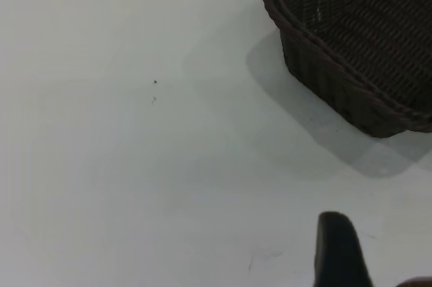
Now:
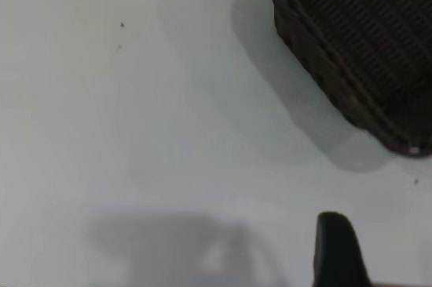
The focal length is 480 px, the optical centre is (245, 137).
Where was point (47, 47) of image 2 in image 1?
[95, 106]
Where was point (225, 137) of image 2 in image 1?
[255, 160]
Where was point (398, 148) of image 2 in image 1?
[410, 124]
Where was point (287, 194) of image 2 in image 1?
[321, 203]
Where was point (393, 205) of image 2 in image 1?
[424, 202]
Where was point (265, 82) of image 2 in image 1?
[284, 112]
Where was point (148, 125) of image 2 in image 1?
[186, 157]
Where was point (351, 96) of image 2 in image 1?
[358, 87]
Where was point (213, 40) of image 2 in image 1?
[234, 84]
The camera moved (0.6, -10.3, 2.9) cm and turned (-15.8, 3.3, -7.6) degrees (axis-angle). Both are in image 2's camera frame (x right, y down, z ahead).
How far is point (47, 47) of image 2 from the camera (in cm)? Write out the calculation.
Match in image 1: (95, 106)
Lens distortion: small
Corrected for the turn = (95, 106) rotated by (15.8, -3.3, 7.6) degrees = (68, -59)
Disparity in y = -59 - 47 = -106 px
Pixels from centre = -59 - 137 = -196 px
Depth = (focal length · move down - pixels from centre · move ahead) / disparity = (480 · (-10.3) - (-196) · 2.9) / (-106) = (-4944 - (-568.4)) / (-106) = -4375.6 / (-106) = 41.3 cm
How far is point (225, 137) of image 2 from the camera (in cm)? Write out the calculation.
Match in image 1: (255, 160)
Lens distortion: small
Corrected for the turn = (255, 160) rotated by (15.8, -3.3, 7.6) degrees = (233, 25)
Disparity in y = 25 - 137 = -112 px
Pixels from centre = 25 - 137 = -112 px
Depth = (focal length · move down - pixels from centre · move ahead) / disparity = (480 · (-10.3) - (-112) · 2.9) / (-112) = (-4944 - (-324.8)) / (-112) = -4619.2 / (-112) = 41.2 cm
